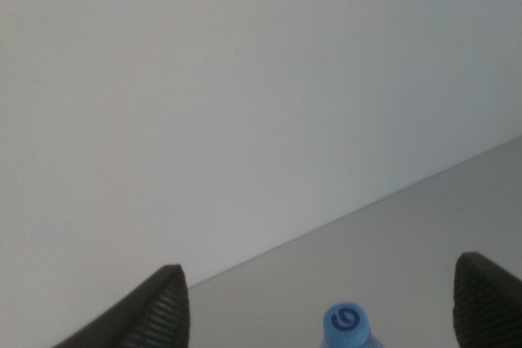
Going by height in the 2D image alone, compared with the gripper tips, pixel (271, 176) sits higher.
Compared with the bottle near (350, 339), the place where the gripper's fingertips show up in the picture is higher.
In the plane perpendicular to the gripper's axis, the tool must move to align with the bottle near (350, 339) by 2.4 centimeters to the right and 13.8 centimeters down.
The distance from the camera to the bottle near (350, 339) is 30.1 centimeters.
